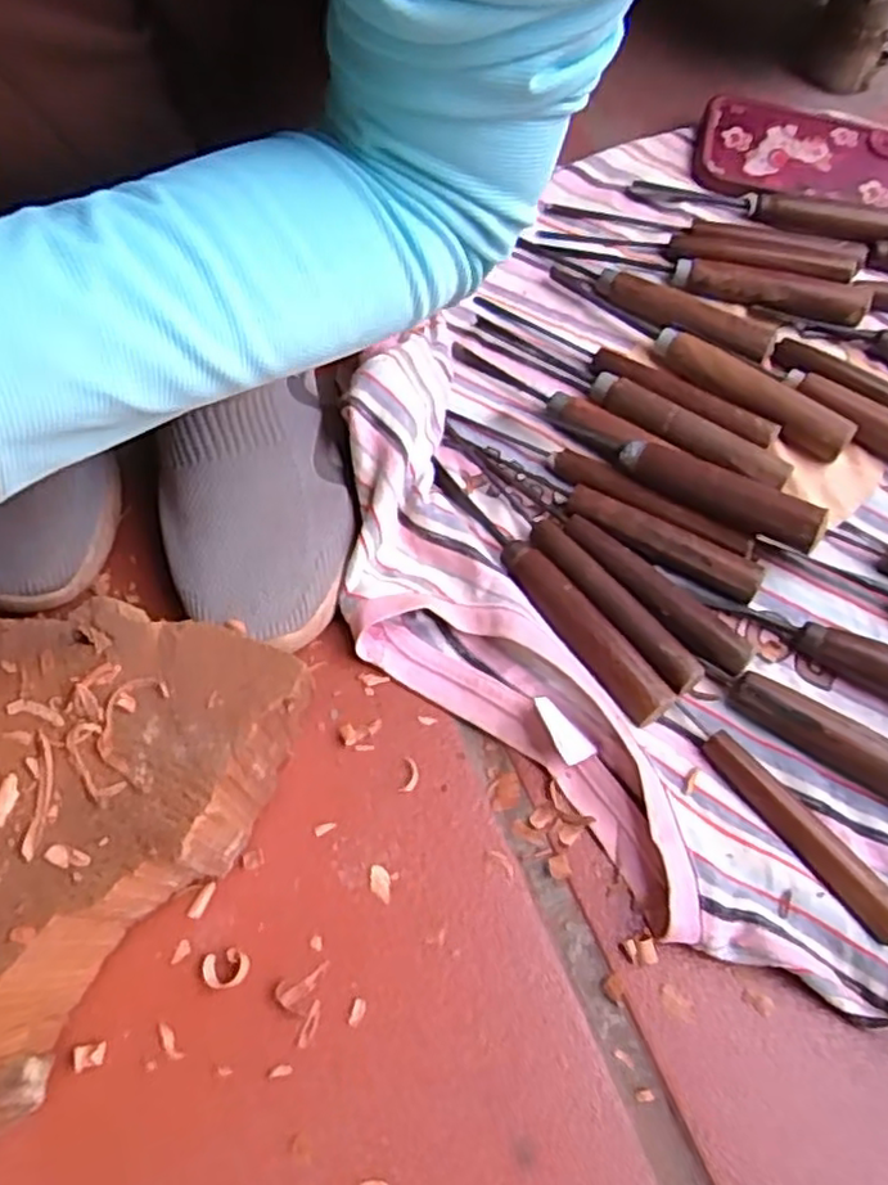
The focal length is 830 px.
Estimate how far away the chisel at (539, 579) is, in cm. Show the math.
Opposite edges: (435, 464), (660, 716)
Physical size ≈ 16.0 cm
Size in pixels = √((660 - 435)² + (716 - 464)²) = 338 px
Distance = focal length × physical size / size in pixels = 830 × 16.0 / 338 = 39.3 cm
